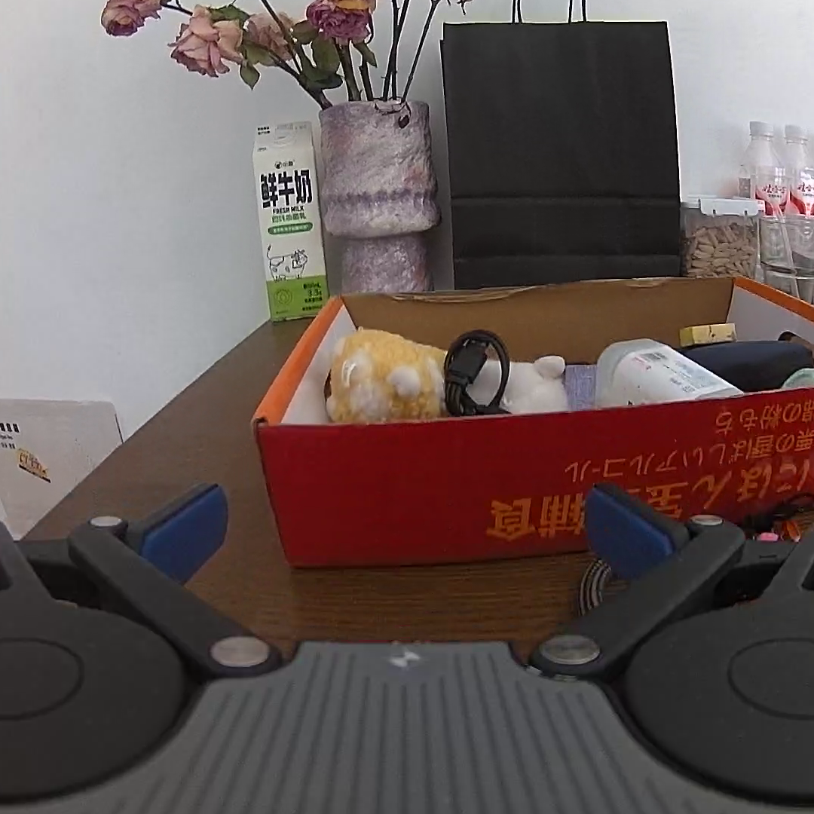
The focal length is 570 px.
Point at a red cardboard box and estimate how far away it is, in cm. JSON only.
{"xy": [485, 485], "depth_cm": 21.3}
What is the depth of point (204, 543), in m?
0.124
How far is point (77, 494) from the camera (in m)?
0.297
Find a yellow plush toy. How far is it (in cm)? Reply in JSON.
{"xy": [384, 376], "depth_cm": 25.9}
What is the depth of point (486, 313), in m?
0.428
